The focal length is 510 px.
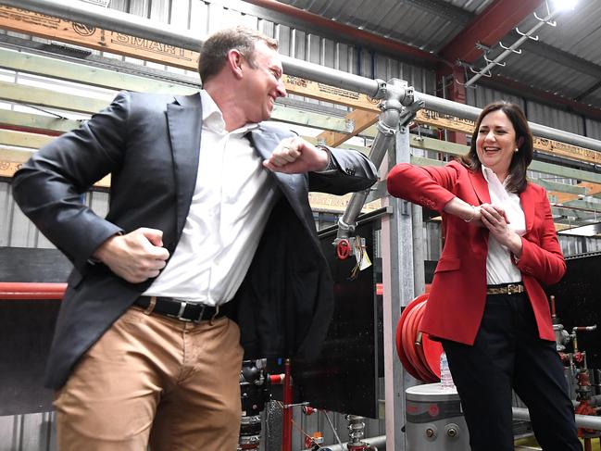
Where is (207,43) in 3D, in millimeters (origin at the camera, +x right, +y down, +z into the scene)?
(-251, -495, 1374)

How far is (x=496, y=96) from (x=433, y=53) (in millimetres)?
1525

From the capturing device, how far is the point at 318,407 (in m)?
3.24

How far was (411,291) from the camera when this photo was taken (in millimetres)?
2398

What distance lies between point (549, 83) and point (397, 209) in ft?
24.5

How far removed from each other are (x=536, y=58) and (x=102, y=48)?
7.10m

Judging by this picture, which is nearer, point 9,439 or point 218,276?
point 218,276

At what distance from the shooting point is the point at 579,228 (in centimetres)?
595

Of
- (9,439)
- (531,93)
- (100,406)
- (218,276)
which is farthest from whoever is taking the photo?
(531,93)

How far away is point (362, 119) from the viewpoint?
3.99m

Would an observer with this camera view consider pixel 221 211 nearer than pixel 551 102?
Yes

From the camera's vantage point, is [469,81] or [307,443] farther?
[469,81]

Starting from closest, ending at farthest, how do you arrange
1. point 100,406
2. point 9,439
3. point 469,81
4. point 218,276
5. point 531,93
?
point 100,406 → point 218,276 → point 9,439 → point 469,81 → point 531,93

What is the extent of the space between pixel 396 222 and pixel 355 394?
1047 millimetres

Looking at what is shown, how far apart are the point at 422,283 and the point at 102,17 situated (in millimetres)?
1877

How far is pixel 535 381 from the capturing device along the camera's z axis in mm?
1599

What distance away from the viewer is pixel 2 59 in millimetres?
3254

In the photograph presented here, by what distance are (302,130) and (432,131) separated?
105 inches

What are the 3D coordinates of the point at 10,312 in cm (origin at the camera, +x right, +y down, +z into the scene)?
(-188, 56, 329)

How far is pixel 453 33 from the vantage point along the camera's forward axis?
7117mm

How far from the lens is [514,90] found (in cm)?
838

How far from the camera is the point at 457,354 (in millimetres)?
1593

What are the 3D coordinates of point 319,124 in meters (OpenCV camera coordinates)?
(0.16, -0.83, 4.14)
